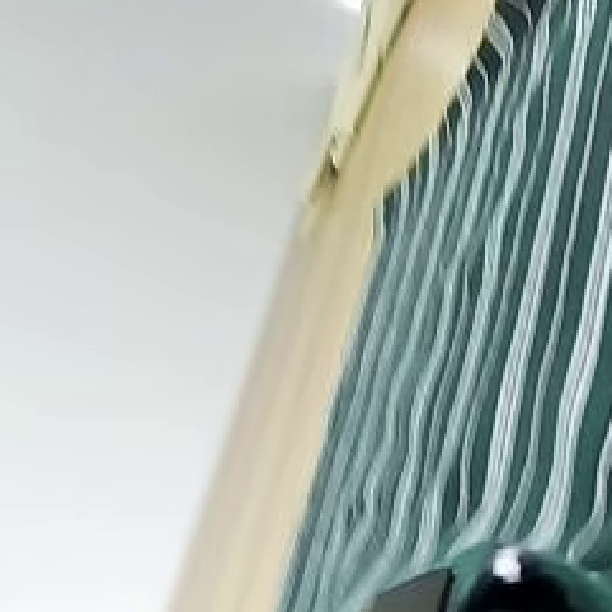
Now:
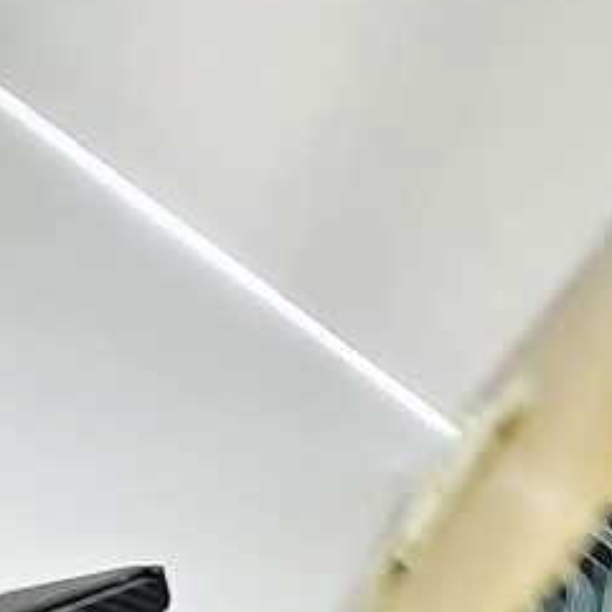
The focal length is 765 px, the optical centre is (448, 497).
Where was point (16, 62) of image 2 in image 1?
out of view
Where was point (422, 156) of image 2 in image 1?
out of view
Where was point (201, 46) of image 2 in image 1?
out of view
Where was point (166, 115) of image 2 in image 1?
out of view
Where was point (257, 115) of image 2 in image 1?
out of view
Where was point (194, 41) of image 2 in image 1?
out of view
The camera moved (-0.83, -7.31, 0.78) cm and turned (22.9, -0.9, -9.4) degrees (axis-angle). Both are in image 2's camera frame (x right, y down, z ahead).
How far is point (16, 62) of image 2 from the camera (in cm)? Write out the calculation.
Same point in image 1: out of view, so can't triangulate
Estimated depth ≈ 98.1 cm
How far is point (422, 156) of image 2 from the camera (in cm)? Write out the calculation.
Same point in image 1: out of view, so can't triangulate
Estimated depth ≈ 92.0 cm
